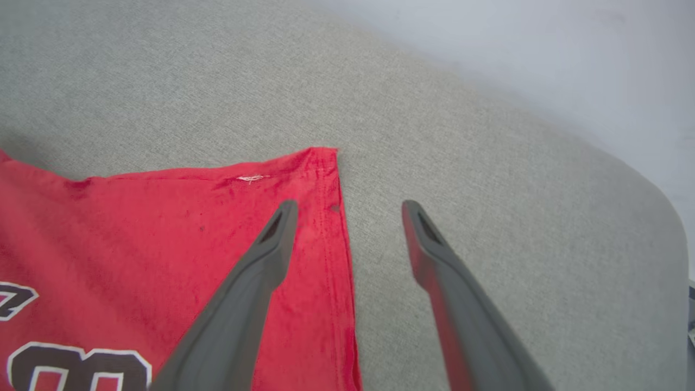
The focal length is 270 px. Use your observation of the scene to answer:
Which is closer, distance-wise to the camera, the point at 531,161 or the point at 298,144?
the point at 298,144

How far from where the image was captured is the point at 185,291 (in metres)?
0.199

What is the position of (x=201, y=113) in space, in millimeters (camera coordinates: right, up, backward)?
(-140, 76, -255)

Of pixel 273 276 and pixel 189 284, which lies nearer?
pixel 273 276

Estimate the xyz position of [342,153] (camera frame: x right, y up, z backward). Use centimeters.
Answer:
(-0.3, 3.7, -25.3)

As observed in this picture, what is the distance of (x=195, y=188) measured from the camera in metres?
0.226

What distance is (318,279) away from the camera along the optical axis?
0.209 meters

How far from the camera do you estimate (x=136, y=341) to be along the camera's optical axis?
0.181 meters

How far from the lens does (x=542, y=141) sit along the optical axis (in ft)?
0.978

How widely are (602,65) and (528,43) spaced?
103 millimetres

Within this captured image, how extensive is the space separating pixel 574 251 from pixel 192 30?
0.467 m

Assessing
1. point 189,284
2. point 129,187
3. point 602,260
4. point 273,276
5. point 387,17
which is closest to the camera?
point 273,276

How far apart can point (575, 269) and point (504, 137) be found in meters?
0.148

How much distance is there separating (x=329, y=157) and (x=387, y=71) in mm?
140

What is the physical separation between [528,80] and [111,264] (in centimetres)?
57.8

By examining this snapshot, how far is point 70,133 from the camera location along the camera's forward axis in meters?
0.236

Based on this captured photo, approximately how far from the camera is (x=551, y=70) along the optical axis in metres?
0.391

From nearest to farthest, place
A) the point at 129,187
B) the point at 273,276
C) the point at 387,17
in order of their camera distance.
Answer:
the point at 273,276
the point at 129,187
the point at 387,17

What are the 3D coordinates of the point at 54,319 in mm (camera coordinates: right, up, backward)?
(-212, -93, -180)

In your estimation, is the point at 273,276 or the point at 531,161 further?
the point at 531,161

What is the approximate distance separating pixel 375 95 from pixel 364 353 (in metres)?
0.245

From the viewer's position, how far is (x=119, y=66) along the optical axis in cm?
26.8

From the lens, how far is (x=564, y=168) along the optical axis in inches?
11.25
